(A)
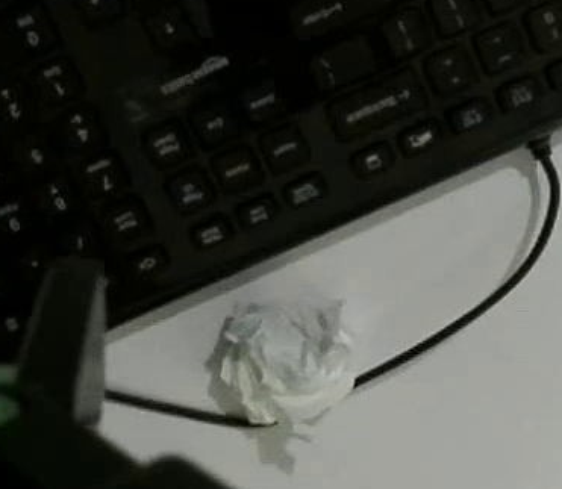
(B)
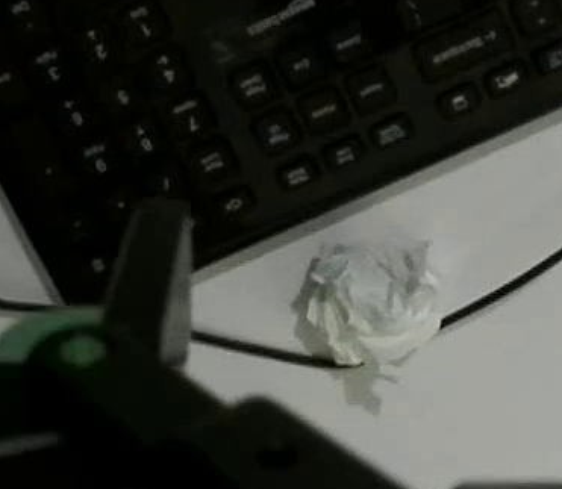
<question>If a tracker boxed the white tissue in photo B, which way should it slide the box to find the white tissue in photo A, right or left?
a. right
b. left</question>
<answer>b. left</answer>
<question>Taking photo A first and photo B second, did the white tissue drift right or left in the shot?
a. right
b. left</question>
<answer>a. right</answer>
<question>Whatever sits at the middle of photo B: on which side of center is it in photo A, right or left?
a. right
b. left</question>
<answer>b. left</answer>
